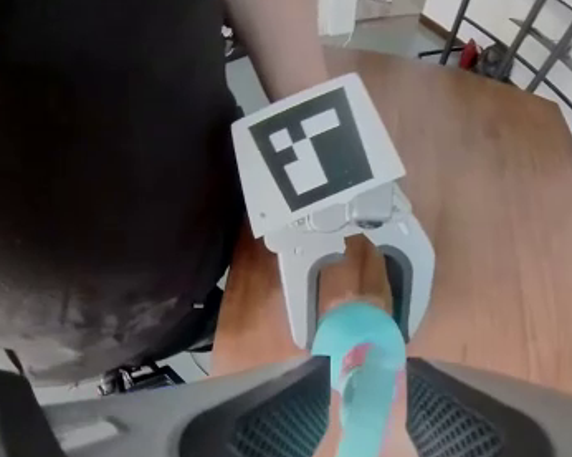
(1) Distance between pixel (491, 262) and the bottle located at (369, 322) please
Answer in centimetres. Roughly is fine. Reply in plain English.
Solution: Best guess: 21 centimetres.
(2) Distance between pixel (187, 356) and pixel (369, 72) please
Answer in centimetres. Roughly is fine. Reply in plain English.
Solution: Around 112 centimetres.
(3) i need the depth for pixel (476, 341)
Answer in centimetres. Roughly is fine. Reply in plain English.
Solution: Maybe 21 centimetres.
(4) Guess how far pixel (187, 356) is from the lens. Answer in centimetres. Roughly is fine. Reply in plain English.
Solution: Looks like 97 centimetres.
